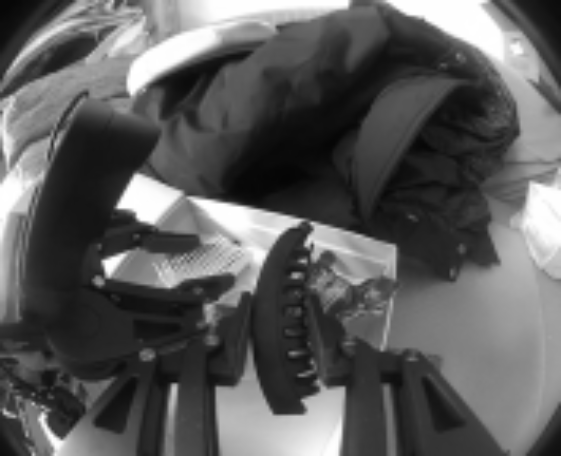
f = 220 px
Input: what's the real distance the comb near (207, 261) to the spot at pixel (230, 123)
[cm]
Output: 11.9
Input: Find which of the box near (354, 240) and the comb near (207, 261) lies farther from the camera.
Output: comb
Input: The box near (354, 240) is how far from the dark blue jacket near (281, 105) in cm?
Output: 11.6
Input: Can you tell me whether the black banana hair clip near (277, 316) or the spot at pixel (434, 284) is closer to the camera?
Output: black banana hair clip near (277, 316)
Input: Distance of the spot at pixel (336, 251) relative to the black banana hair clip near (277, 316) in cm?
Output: 9.7
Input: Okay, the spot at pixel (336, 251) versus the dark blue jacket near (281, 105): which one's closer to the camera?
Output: dark blue jacket near (281, 105)
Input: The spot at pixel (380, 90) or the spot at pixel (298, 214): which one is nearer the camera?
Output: spot at pixel (380, 90)
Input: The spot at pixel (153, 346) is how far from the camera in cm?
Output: 7.8
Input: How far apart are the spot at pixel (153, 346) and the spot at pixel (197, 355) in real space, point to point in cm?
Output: 3.0
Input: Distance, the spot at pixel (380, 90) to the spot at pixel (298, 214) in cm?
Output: 13.4
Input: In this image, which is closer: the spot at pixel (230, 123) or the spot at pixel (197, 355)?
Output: spot at pixel (197, 355)
